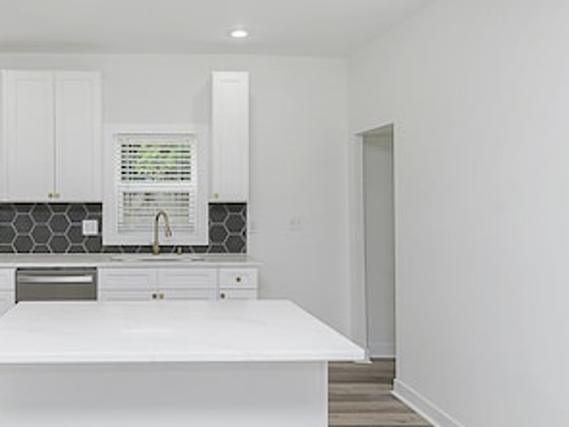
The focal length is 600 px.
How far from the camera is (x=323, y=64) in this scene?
5.24 meters

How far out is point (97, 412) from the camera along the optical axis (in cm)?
202

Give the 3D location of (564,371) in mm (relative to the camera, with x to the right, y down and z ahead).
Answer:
(1119, 649, 2830)

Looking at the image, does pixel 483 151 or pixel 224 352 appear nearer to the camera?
pixel 224 352

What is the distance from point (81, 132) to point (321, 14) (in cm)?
195

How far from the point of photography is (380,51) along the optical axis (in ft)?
15.0

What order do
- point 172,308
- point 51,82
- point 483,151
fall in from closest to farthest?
point 172,308 → point 483,151 → point 51,82

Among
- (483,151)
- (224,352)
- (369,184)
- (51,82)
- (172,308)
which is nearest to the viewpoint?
(224,352)

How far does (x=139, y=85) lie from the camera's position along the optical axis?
189 inches

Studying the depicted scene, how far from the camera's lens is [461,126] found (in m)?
3.52

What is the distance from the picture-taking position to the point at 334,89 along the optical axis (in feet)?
17.3

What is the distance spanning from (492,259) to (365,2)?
1.68 m

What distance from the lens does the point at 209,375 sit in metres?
2.11

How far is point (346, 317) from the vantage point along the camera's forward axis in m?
5.31

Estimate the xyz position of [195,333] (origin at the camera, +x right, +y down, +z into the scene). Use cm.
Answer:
(-31, 41, 208)

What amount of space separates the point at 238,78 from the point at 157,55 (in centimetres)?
74

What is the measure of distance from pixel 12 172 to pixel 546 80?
11.5 feet

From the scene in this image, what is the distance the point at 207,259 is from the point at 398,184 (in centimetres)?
149

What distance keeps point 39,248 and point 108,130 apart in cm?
114

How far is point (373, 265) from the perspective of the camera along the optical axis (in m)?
5.31

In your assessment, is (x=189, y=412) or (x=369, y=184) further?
(x=369, y=184)

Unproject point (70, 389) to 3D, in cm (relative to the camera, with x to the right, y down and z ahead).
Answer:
(-73, 60, 198)

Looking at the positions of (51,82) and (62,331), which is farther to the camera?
(51,82)
